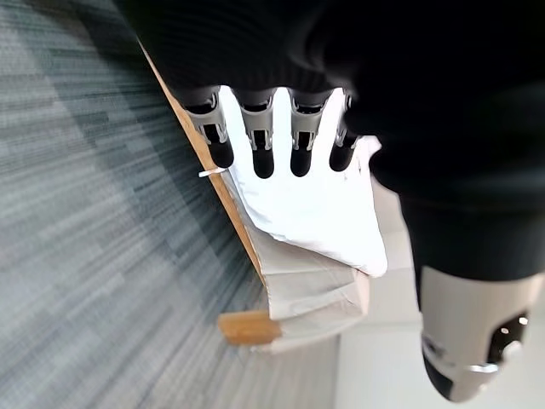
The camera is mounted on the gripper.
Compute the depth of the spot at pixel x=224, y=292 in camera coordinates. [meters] 1.026 meters.
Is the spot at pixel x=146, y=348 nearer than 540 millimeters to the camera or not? No.
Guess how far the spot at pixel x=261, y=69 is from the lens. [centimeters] 7.0 centimeters.
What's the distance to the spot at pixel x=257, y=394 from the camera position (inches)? 43.6 inches.
